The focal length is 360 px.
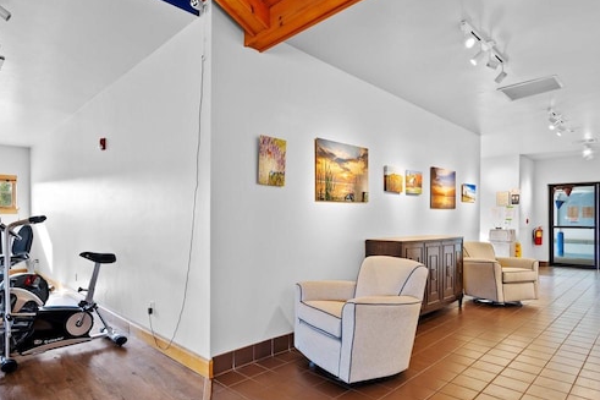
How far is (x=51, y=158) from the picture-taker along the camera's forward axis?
6618mm

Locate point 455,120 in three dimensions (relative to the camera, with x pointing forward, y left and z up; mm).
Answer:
(6552, -2613, 1341)

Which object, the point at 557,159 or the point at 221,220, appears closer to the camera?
the point at 221,220

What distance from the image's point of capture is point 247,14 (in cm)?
296

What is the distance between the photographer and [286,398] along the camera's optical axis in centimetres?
259

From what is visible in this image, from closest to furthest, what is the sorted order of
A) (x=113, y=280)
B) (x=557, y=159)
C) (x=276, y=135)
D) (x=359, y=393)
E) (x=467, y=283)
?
(x=359, y=393), (x=276, y=135), (x=113, y=280), (x=467, y=283), (x=557, y=159)

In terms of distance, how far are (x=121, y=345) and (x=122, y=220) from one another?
142 centimetres

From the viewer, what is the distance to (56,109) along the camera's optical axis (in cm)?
543

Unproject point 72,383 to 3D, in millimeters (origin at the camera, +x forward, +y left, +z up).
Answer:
(2686, 1819, -1464)

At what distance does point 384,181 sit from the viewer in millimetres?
5007

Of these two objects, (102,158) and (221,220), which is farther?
(102,158)

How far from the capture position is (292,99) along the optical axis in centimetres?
371

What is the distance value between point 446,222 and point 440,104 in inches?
78.4

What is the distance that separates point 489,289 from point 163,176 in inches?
196

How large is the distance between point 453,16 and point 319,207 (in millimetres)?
2077

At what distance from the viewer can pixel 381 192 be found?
497 centimetres

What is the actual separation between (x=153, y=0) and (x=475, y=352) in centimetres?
431

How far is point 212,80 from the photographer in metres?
2.99

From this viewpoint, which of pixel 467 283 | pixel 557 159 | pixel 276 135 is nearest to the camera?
pixel 276 135

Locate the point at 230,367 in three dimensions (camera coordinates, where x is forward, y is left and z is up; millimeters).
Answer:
(3001, 604, -1434)

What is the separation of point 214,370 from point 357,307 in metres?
1.28

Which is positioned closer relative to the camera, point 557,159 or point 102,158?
point 102,158

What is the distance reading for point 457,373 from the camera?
3.14m
